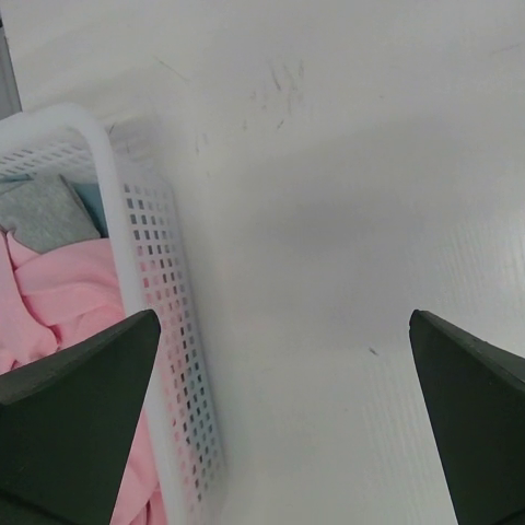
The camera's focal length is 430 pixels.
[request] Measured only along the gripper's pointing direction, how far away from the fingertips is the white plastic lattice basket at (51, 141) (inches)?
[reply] 6.3 in
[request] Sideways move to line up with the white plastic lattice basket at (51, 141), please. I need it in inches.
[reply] 6.0 in to the left
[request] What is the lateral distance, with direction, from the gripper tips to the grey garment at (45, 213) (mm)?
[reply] 176 mm to the left
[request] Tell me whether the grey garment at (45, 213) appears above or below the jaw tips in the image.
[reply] above
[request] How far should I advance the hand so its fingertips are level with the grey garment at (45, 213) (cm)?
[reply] 14.8 cm
